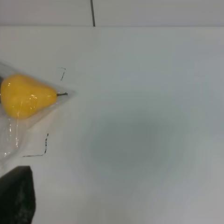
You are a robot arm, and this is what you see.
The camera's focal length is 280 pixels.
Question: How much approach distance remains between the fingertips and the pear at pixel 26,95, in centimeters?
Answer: 34 cm.

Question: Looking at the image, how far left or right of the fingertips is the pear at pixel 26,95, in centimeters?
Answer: 17 cm to the left.

